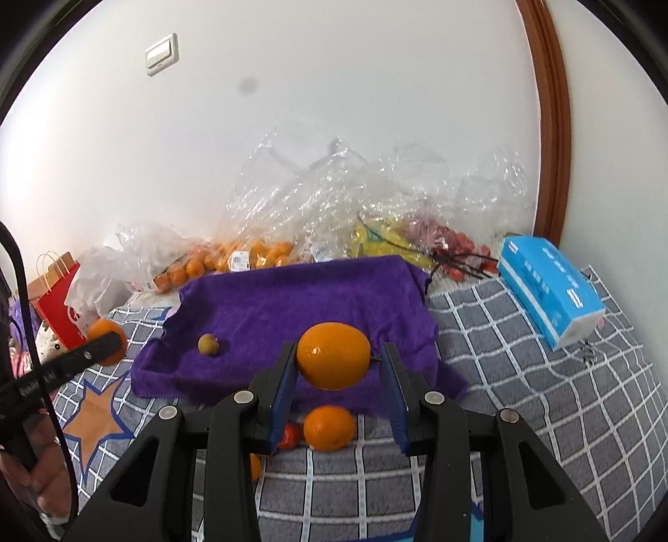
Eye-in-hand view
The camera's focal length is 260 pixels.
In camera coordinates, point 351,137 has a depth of 40.4 cm.
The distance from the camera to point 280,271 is 37.6 cm.
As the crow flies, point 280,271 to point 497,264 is 32.1 cm.
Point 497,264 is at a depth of 32.1 cm.
